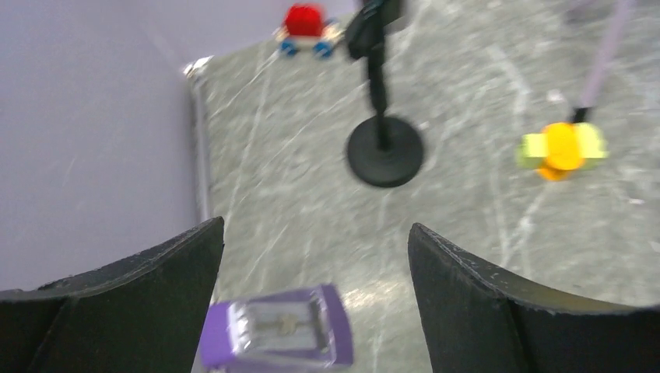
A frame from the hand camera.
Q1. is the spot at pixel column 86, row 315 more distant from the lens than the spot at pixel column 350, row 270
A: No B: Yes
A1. A: No

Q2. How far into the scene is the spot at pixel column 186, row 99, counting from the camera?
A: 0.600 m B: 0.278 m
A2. A: 0.600 m

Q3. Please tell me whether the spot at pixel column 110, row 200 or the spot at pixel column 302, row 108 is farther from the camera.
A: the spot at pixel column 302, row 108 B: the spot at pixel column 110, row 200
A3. A: the spot at pixel column 302, row 108

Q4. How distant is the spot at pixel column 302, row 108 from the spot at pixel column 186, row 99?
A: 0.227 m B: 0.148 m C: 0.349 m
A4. A: 0.227 m

